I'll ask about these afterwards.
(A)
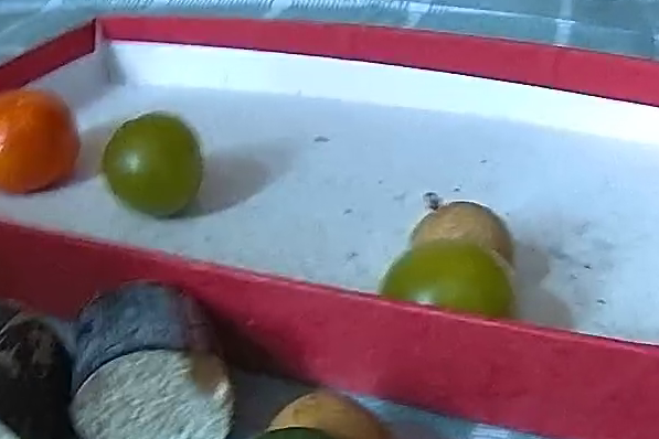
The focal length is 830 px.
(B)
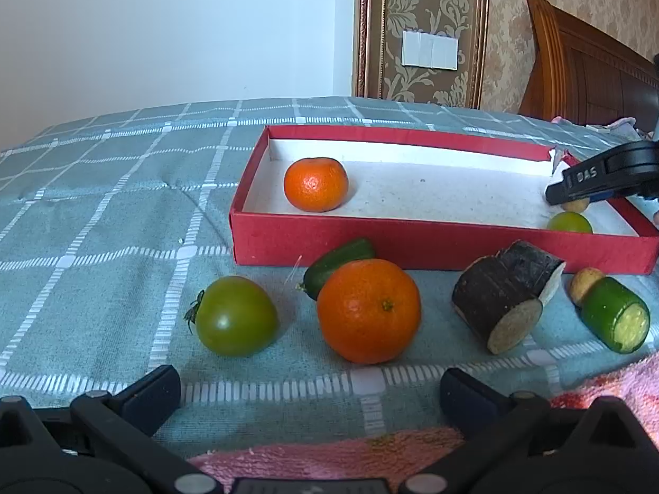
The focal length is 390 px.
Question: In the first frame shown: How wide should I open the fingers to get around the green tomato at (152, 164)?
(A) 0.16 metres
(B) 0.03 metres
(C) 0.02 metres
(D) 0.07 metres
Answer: (B) 0.03 metres

